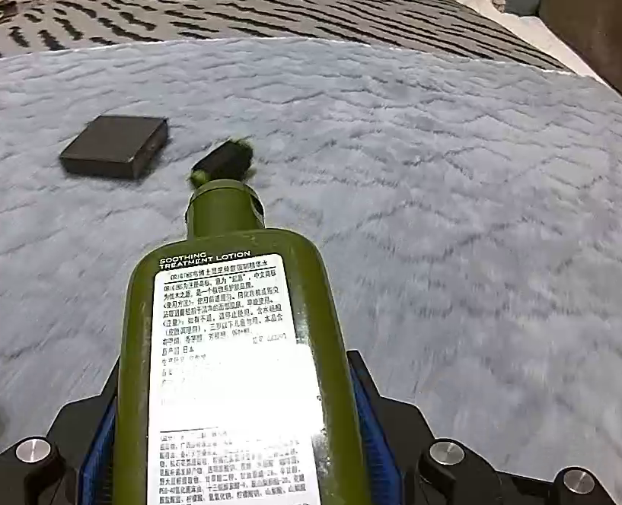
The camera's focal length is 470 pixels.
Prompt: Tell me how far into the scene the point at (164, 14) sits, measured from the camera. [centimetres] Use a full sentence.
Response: From the lens, the point at (164, 14) is about 97.2 centimeters away.

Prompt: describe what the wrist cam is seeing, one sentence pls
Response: A gripper is holding a green bottle with a white printed label over a pale bluish-grey quilted surface, with a dark flat box and a small dark item with green ends lying beyond it.

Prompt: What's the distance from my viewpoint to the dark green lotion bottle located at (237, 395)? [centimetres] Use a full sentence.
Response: In camera coordinates, the dark green lotion bottle located at (237, 395) has a depth of 8.4 centimeters.

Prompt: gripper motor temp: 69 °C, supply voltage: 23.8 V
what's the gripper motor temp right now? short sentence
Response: The gripper motor is at 69 °C.

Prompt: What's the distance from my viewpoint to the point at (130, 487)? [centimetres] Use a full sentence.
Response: The z-distance from the camera to the point at (130, 487) is 7.0 centimeters.

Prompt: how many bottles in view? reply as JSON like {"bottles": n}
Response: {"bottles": 1}

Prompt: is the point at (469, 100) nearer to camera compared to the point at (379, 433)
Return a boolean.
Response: False

